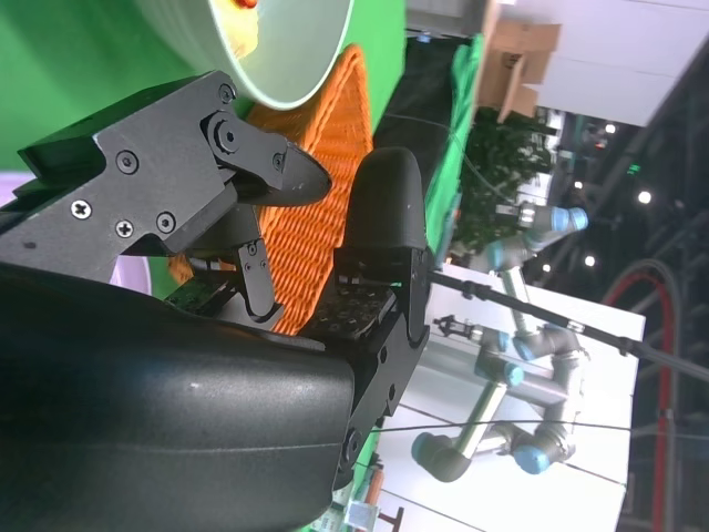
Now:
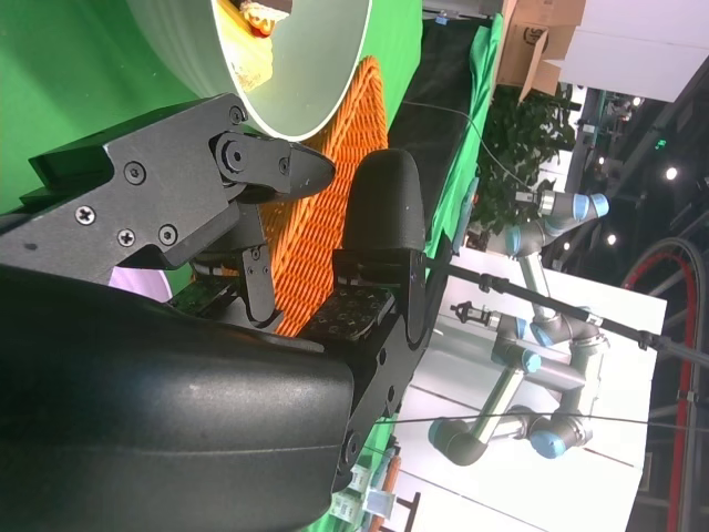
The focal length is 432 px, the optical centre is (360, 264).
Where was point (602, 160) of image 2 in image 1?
[579, 184]
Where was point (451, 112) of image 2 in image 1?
[433, 125]
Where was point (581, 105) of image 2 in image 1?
[558, 131]
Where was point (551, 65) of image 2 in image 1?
[529, 89]
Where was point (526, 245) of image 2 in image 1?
[508, 260]
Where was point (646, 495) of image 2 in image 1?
[629, 517]
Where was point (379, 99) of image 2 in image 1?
[363, 89]
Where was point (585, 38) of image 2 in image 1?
[561, 64]
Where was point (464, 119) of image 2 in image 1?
[446, 132]
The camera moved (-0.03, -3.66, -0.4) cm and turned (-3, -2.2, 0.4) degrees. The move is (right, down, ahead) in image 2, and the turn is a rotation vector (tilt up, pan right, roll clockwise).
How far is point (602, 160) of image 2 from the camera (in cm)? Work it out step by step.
Match in image 1: (579, 184)
Lens distortion: small
Without the rotation = (579, 184) rotated by (3, 2.2, -0.4) degrees = (602, 157)
Disparity in y = 157 − 160 = -3 px, too small to triangulate
Estimated depth ≈ 505.5 cm
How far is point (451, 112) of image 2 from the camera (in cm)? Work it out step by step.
Match in image 1: (433, 125)
Lens distortion: small
Without the rotation = (433, 125) rotated by (3, 2.2, -0.4) degrees = (451, 98)
Disparity in y = 98 − 112 = -14 px
Pixels from centre = 98 − 264 = -166 px
Depth = (focal length × move down − pixels from centre × move ahead) / disparity = (432 × (-3.66) − (-166) × (-0.4)) / (-14) = (-1581.12 − 66.4) / (-14) = -1647.52 / (-14) = 117.7 cm
